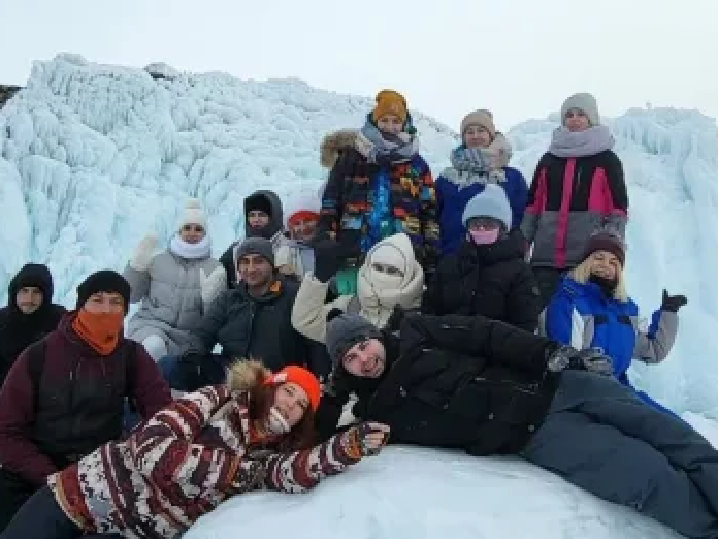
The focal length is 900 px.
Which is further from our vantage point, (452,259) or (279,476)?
(452,259)

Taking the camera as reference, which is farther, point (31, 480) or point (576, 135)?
point (576, 135)

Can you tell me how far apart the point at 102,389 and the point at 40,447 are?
364 millimetres

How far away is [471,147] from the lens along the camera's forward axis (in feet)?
17.7

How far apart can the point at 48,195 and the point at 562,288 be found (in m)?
13.7

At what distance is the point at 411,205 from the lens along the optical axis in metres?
5.30

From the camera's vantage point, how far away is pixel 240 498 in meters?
3.33

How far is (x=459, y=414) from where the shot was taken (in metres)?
3.57

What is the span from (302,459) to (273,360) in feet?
6.34

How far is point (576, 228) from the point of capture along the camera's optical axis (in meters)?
5.38

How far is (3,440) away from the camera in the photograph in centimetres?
416

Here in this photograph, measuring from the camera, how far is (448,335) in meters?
3.60

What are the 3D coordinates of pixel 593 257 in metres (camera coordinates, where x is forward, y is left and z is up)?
(4.51, -1.19, 0.06)

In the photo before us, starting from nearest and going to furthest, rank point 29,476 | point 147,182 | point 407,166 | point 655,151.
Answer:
point 29,476 < point 407,166 < point 655,151 < point 147,182

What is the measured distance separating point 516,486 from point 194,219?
3186 millimetres

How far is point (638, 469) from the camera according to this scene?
10.6 feet

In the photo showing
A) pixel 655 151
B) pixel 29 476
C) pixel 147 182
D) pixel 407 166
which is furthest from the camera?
pixel 147 182

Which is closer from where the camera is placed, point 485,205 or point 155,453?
point 155,453

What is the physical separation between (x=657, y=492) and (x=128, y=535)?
1.97 metres

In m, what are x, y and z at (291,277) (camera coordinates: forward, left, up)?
(5.46, 0.38, -0.04)

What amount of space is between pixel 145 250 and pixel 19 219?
1092cm

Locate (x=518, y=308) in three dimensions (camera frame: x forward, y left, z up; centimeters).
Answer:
(434, -78, -19)

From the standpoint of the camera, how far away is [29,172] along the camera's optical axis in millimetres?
16635
